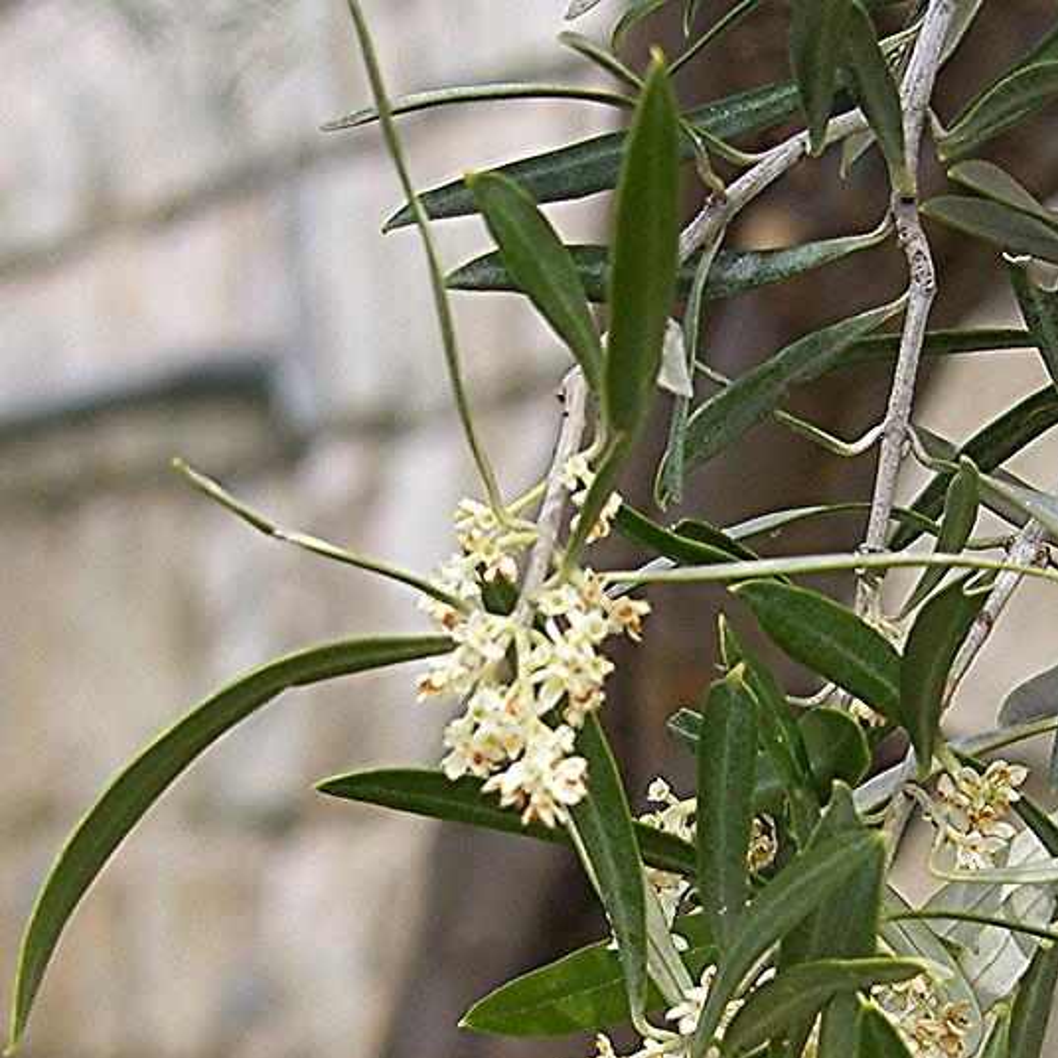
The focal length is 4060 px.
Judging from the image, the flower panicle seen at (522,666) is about four centimetres long.
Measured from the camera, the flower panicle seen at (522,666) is forty-five centimetres away.
